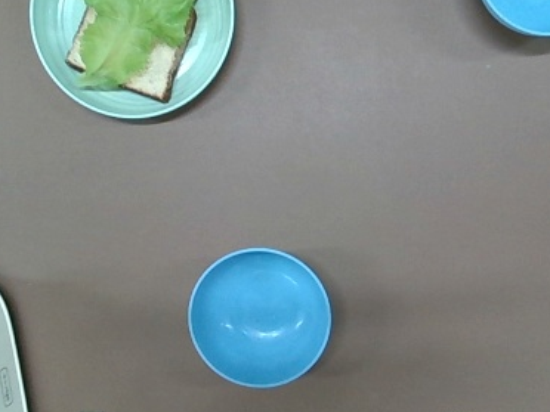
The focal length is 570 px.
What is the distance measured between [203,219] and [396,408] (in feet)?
0.92

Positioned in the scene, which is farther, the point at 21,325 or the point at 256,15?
the point at 21,325

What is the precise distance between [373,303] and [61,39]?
1.339ft

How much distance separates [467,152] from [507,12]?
0.458ft

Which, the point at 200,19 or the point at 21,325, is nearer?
the point at 200,19

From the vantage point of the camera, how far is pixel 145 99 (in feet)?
1.90

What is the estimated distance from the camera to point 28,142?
604 mm

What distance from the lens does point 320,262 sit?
0.58 meters

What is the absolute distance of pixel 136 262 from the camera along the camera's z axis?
602 mm

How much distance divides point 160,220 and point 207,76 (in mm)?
154

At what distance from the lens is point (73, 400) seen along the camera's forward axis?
0.62 meters

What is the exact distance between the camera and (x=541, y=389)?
1.871 feet

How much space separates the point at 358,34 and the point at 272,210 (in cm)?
19.5

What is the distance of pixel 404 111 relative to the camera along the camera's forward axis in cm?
56.6

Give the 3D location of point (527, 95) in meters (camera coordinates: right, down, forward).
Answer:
(0.251, -0.110, 0.554)

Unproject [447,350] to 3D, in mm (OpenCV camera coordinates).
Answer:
(178, 150, 577)

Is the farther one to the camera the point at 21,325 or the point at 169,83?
the point at 21,325

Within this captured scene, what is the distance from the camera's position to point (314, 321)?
56.1 centimetres

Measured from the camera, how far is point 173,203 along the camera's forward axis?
1.951 ft

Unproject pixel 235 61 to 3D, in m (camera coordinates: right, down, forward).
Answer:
(-0.038, -0.145, 0.579)

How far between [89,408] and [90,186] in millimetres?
235
